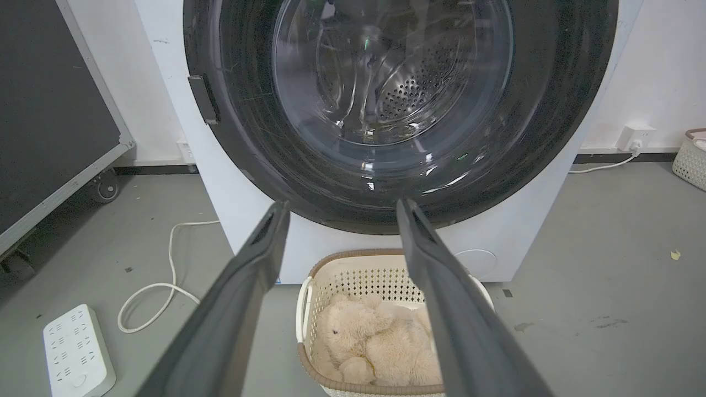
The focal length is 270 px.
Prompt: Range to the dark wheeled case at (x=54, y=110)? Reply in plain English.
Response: The estimated depth of the dark wheeled case at (x=54, y=110) from the camera is 0.746 m.

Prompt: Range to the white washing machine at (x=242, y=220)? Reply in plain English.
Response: The estimated depth of the white washing machine at (x=242, y=220) from the camera is 0.501 m.

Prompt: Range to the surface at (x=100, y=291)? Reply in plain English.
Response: The estimated depth of the surface at (x=100, y=291) from the camera is 0.672 m.

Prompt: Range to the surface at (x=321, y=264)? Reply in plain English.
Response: The estimated depth of the surface at (x=321, y=264) from the camera is 0.510 m.

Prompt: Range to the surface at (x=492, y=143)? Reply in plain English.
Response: The estimated depth of the surface at (x=492, y=143) from the camera is 0.368 m.

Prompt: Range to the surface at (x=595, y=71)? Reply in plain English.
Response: The estimated depth of the surface at (x=595, y=71) from the camera is 0.286 m.

